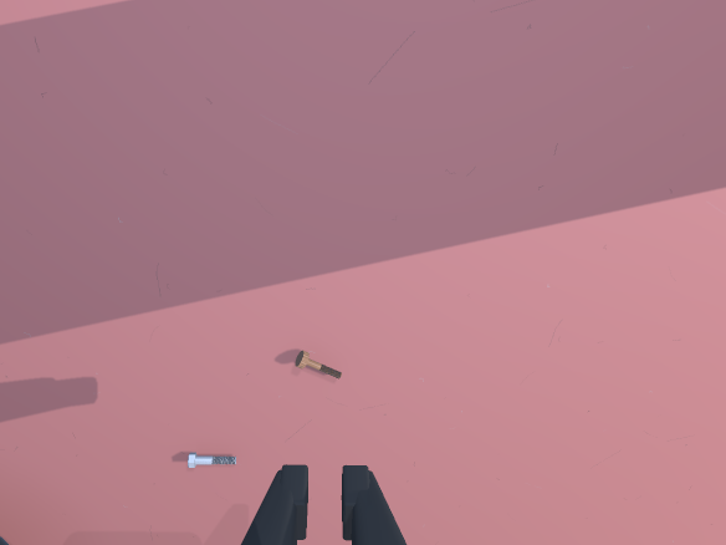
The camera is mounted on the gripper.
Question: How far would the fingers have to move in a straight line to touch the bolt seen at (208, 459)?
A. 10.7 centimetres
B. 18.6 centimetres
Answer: A

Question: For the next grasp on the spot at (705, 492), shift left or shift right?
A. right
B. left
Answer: A

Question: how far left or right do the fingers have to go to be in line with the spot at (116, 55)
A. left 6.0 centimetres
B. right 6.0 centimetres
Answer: A

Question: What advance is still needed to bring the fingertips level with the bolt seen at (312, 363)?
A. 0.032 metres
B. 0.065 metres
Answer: B

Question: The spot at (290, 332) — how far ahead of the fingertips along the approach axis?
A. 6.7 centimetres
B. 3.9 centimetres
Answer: A

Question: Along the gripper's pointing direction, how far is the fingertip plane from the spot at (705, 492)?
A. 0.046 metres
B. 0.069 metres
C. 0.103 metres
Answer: C

